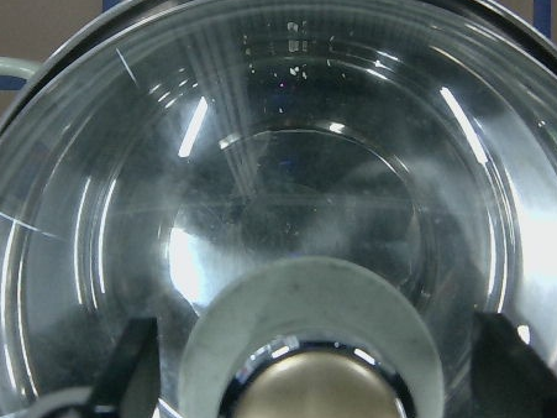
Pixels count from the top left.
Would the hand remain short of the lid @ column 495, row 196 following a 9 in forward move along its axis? No.
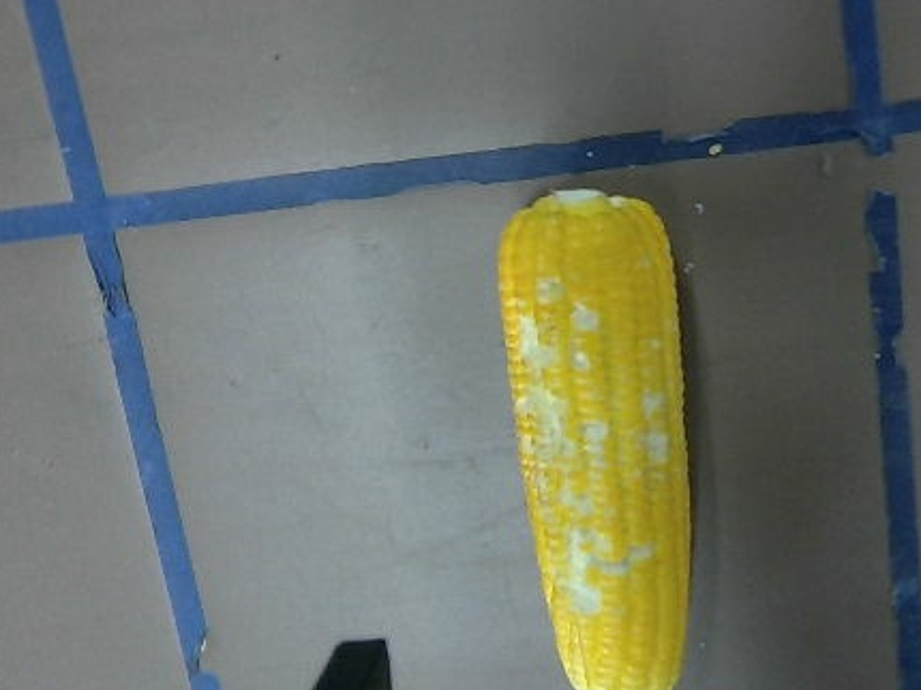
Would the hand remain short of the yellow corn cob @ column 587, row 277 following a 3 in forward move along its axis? Yes.
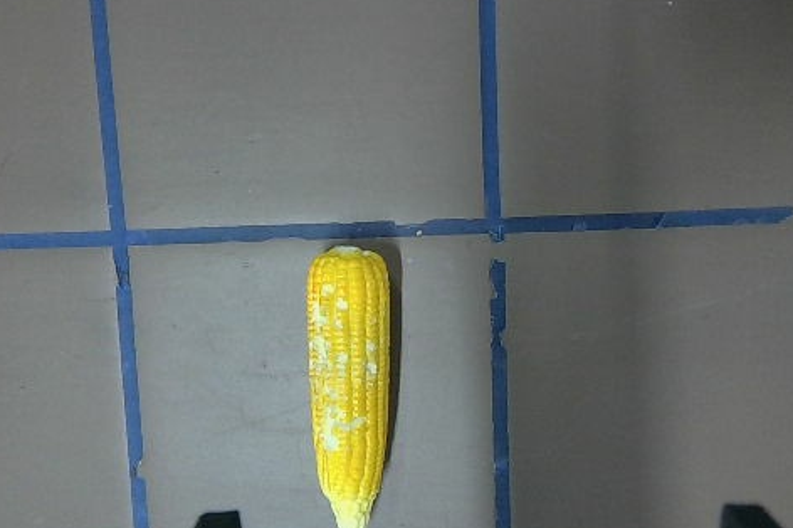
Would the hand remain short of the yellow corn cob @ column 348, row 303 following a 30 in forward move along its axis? No.
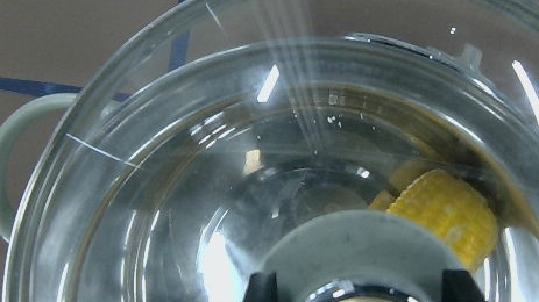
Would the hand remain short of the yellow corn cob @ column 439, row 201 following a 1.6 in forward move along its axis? Yes.
